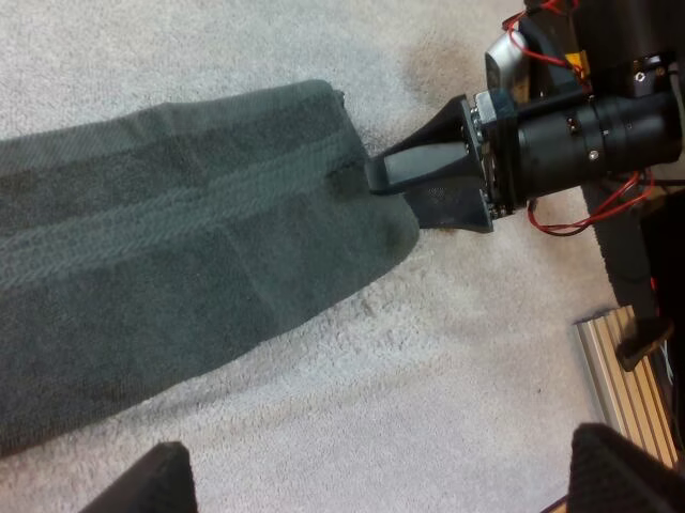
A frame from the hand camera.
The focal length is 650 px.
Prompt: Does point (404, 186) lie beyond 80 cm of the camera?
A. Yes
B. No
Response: B

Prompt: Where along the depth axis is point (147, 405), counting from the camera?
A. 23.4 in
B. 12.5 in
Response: B

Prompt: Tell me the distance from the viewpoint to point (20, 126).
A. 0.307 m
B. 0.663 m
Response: A

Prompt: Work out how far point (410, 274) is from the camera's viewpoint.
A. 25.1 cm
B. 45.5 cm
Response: B

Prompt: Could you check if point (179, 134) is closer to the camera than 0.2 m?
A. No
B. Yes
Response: A

